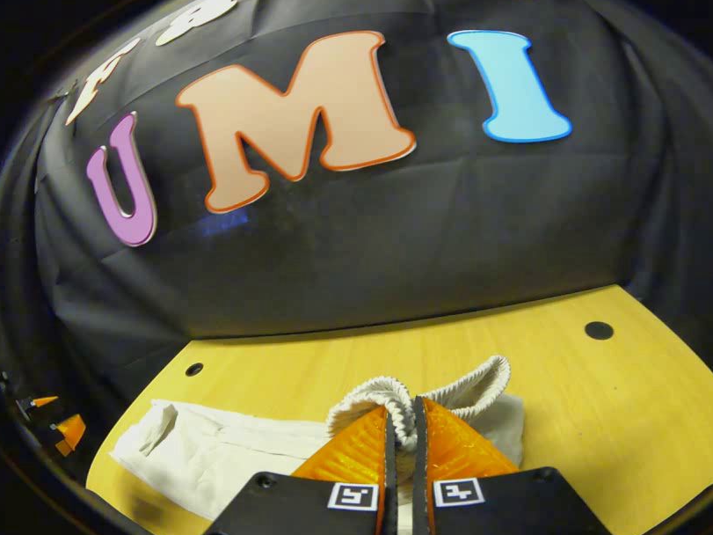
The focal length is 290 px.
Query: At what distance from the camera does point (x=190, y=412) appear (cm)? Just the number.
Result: 29.5
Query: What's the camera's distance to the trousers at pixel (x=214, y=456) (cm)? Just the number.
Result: 21.5
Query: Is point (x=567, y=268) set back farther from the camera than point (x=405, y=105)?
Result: yes
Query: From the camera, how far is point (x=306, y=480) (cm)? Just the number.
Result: 5.9
